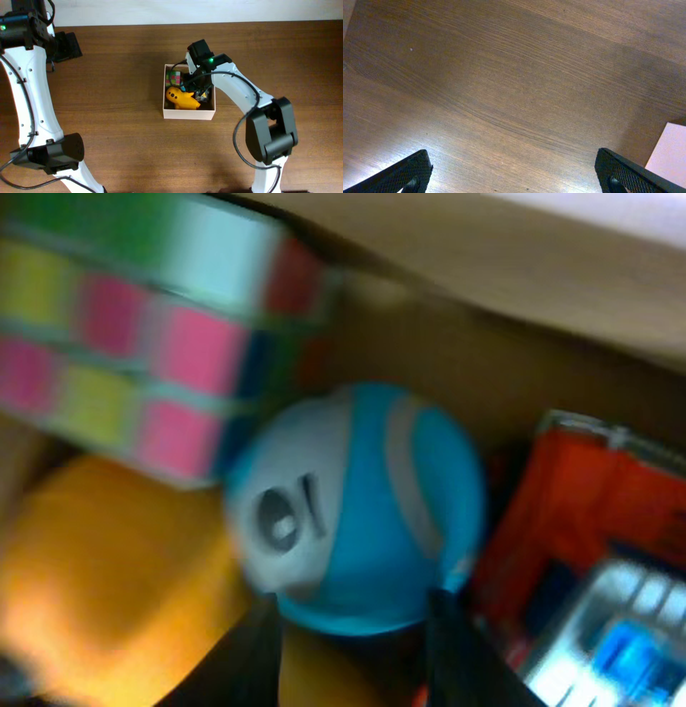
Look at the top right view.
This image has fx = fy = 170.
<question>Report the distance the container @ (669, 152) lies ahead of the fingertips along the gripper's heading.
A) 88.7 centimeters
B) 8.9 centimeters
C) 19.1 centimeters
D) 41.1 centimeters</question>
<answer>C</answer>
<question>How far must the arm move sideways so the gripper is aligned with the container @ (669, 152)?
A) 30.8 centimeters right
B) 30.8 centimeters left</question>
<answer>A</answer>
